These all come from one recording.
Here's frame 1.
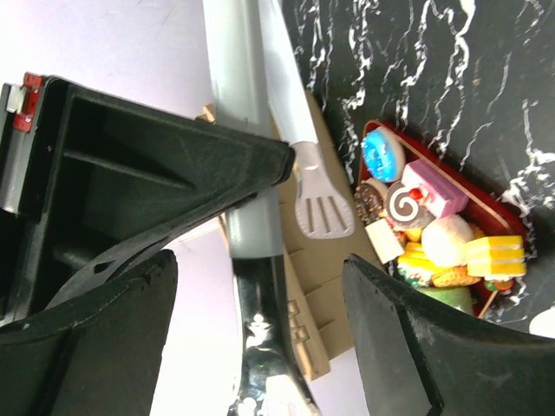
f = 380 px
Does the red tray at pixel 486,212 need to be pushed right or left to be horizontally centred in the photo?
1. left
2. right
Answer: 1
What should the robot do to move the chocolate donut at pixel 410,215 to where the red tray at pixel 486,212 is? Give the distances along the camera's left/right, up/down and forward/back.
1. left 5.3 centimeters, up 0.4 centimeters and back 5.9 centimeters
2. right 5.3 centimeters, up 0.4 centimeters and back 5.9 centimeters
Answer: 2
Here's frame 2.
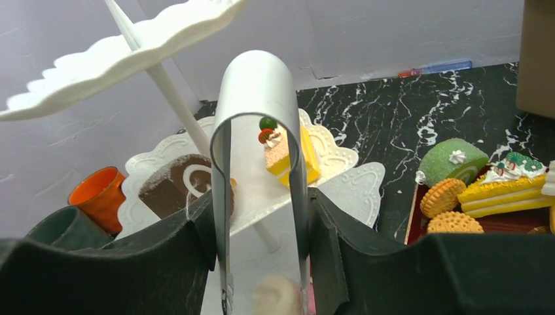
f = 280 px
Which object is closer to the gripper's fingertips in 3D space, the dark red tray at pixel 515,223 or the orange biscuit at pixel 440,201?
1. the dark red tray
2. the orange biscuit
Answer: 2
